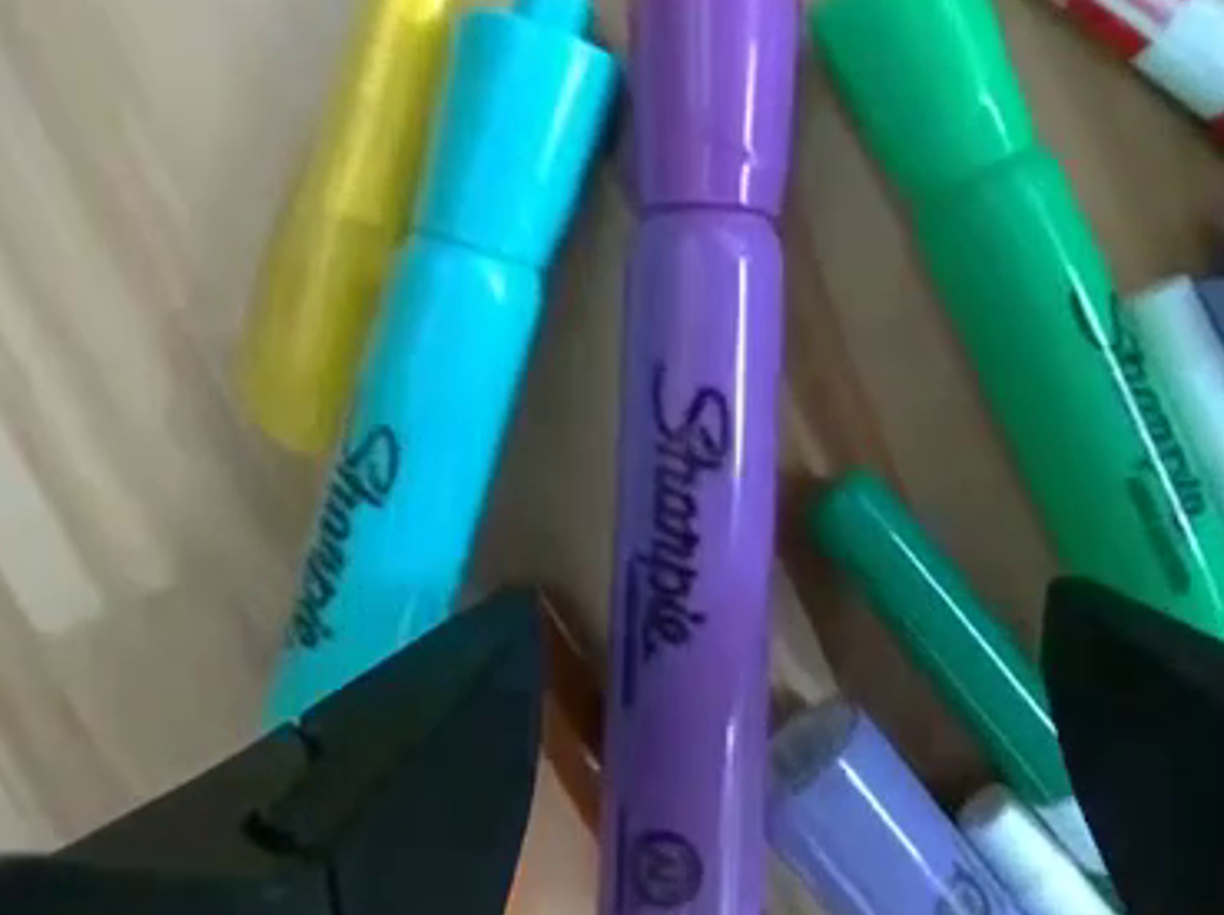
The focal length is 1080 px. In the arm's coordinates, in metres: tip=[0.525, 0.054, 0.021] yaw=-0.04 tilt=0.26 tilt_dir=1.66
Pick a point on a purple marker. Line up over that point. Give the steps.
Purple marker: pixel (694, 402)
Going straight down, the gripper lands at: (800, 578)
Gap right in the image: about -0.011 m
Gap up in the image: about 0.022 m
Image right, in the arm's axes = (cos(yaw), sin(yaw)) = (cos(-0.04), sin(-0.04)) = (0.999, -0.040)
Image up, in the arm's axes = (-sin(yaw), cos(yaw)) = (0.040, 0.999)
Move = gap right * image right + gap up * image up = -0.011 * (0.999, -0.040) + 0.022 * (0.040, 0.999) = (-0.010, 0.022) m
Target = tip + move = (0.525, 0.054) + (-0.010, 0.022) = (0.515, 0.076) m
Length of the move = sqrt((-0.010)^2 + 0.022^2) = 0.024 m
Already lined up (within 0.02 m)? 0.024 >= 0.02, so no
